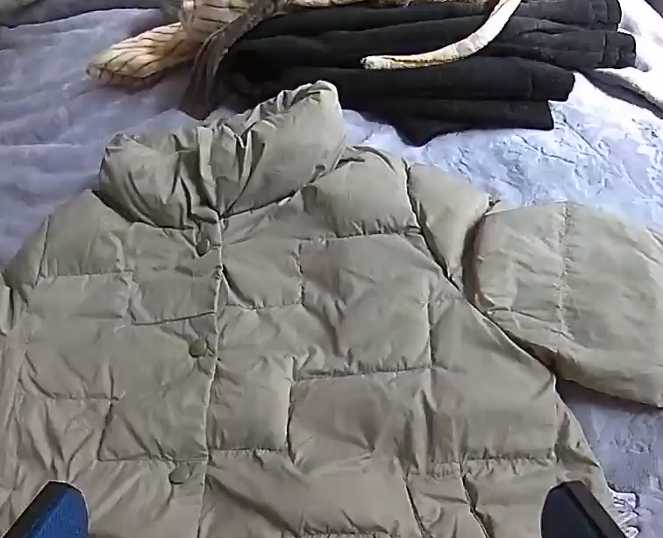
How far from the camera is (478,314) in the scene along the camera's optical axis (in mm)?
397

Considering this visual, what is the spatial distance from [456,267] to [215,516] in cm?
26.2

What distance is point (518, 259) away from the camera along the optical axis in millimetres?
415

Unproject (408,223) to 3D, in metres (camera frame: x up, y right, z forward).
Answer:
(0.039, 0.065, 0.455)

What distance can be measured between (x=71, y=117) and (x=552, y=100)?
0.641m

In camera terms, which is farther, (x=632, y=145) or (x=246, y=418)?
(x=632, y=145)

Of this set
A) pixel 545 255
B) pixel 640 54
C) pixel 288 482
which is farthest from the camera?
pixel 640 54

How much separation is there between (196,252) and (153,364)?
0.114 m

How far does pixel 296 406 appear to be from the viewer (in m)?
0.373

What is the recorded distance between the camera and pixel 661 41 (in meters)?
0.593

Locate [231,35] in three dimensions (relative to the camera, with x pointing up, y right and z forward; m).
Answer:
(0.265, -0.109, 0.563)

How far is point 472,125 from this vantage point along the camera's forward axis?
1.847 feet

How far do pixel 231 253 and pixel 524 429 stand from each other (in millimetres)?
284

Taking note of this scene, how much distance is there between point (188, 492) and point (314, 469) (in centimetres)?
8.8

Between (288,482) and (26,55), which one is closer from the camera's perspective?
(288,482)

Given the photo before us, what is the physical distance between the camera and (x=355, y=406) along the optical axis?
0.365 metres

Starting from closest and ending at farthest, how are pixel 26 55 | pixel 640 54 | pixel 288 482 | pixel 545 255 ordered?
pixel 288 482 < pixel 545 255 < pixel 640 54 < pixel 26 55

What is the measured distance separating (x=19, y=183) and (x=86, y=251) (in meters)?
0.251

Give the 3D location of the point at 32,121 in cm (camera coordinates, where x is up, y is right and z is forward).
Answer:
(24.2, -45.8, 72.7)

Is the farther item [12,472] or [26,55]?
[26,55]

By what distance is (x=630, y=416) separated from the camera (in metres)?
0.358

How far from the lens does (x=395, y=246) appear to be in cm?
44.4

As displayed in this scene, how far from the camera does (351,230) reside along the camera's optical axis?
18.15 inches
